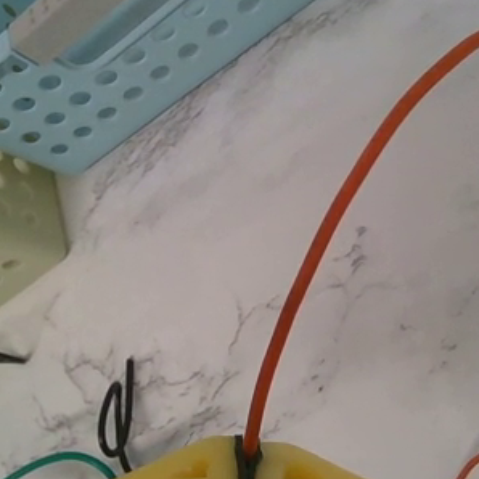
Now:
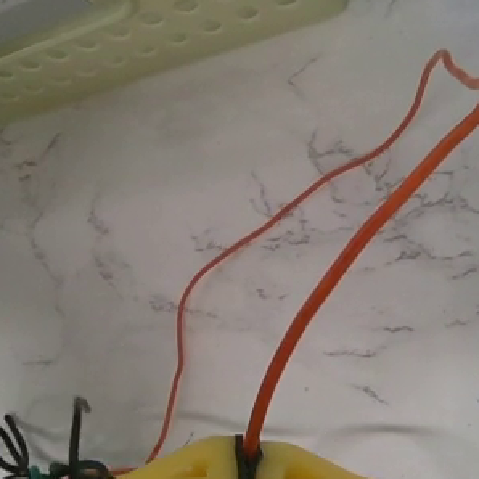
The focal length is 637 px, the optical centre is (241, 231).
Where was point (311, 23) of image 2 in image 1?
[49, 269]
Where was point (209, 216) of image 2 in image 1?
[12, 440]
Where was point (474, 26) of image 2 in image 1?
[146, 243]
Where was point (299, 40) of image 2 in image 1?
[47, 283]
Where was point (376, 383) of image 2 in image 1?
out of view
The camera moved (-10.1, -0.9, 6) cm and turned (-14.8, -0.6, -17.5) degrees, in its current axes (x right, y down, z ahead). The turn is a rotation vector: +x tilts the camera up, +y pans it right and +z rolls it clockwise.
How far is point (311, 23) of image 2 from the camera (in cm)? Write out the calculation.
In image 1: (49, 269)
Lens distortion: small
Without the rotation = (49, 269) rotated by (14.8, 0.6, 17.5) degrees = (73, 45)
Disparity in x = 73 - 311 = -238 px
Pixels from centre = 73 - 241 = -168 px
Depth = (focal length * move right - pixels from centre * move ahead) / disparity = (637 * (-10.1) - (-168) * 6) / (-238) = (-6433.7 - (-1008)) / (-238) = -5425.7 / (-238) = 22.8 cm
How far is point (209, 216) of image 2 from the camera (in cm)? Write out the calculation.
In image 1: (12, 440)
Lens distortion: small
Without the rotation = (12, 440) rotated by (14.8, 0.6, 17.5) degrees = (1, 197)
Disparity in x = 1 - 209 = -208 px
Pixels from centre = 1 - 241 = -240 px
Depth = (focal length * move right - pixels from centre * move ahead) / disparity = (637 * (-10.1) - (-240) * 6) / (-208) = (-6433.7 - (-1440)) / (-208) = -4993.7 / (-208) = 24.0 cm
